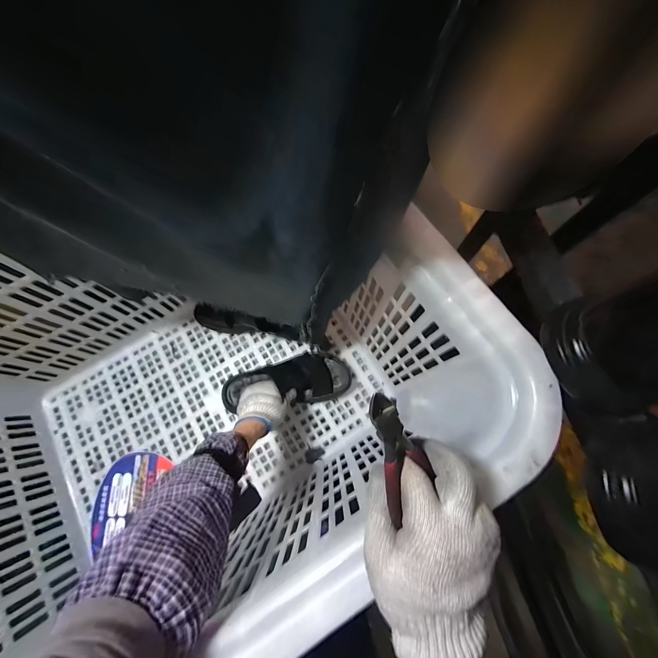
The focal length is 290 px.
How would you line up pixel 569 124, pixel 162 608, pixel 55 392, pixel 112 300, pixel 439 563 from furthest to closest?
1. pixel 55 392
2. pixel 112 300
3. pixel 569 124
4. pixel 162 608
5. pixel 439 563

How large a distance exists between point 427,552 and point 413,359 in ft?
1.019

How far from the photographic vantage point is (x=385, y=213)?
0.222 meters

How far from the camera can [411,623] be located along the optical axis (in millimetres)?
179

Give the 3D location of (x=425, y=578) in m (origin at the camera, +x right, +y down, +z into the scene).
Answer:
(0.057, 0.148, 0.170)

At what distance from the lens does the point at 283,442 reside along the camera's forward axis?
2.071 feet

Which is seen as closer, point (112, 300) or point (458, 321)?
point (458, 321)

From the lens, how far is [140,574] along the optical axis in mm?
220

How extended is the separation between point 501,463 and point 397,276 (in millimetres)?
226

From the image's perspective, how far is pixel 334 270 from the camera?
13.01 inches

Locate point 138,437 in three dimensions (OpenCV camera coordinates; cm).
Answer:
(-43.3, 24.6, 65.0)

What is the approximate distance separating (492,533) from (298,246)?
0.277 m

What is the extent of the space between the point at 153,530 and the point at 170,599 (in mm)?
51

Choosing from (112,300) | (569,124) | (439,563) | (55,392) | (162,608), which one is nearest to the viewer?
(439,563)

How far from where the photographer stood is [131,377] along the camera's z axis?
2.264 ft

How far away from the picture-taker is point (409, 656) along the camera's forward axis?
0.179 metres

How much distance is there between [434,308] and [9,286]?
63.3 centimetres

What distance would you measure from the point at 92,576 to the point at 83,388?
621mm

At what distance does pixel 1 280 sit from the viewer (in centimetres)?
43.6

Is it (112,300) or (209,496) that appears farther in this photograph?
(112,300)

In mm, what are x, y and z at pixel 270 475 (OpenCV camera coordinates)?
(-126, 315, 614)

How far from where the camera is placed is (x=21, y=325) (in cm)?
51.5

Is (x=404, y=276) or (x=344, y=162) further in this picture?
(x=404, y=276)
